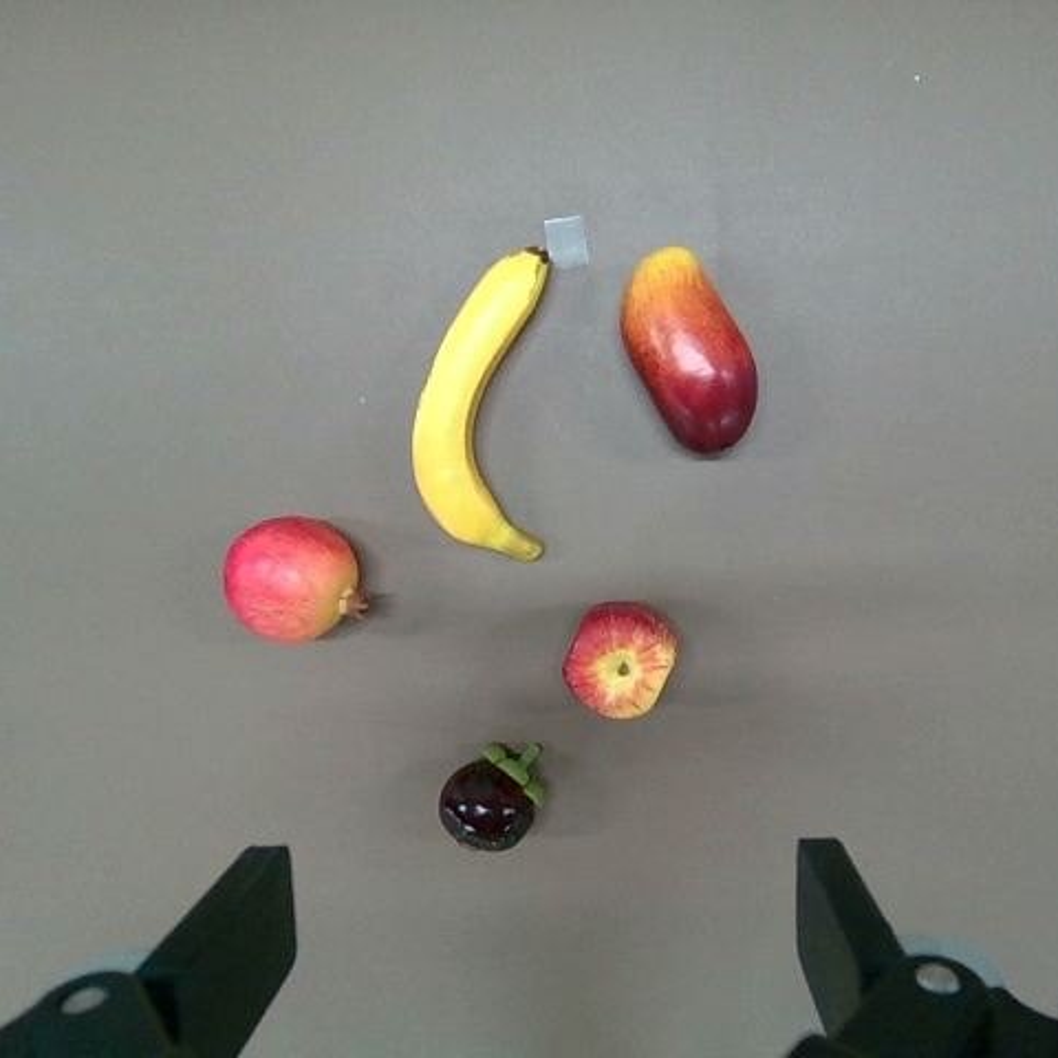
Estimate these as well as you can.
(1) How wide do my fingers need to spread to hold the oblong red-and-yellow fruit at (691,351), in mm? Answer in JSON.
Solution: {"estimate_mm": 64}
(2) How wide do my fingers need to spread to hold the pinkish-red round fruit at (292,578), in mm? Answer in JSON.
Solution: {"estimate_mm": 79}
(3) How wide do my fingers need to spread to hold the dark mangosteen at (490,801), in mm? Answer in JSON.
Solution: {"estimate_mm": 64}
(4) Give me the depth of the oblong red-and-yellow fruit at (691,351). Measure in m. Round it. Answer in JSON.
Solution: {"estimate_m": 0.48}
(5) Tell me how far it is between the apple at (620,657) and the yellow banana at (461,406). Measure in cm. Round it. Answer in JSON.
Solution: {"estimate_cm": 18}
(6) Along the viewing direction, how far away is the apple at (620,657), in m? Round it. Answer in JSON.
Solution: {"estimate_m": 0.50}
